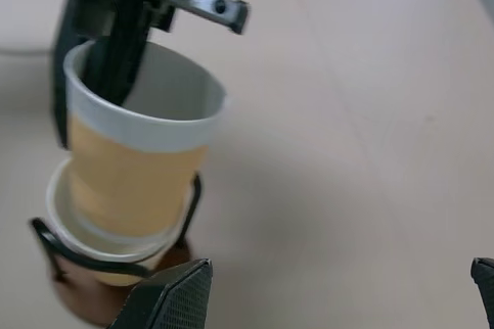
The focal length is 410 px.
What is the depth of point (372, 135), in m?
0.472
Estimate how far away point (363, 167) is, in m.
0.448
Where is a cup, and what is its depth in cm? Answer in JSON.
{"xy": [139, 150], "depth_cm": 17.1}
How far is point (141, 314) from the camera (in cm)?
7.0
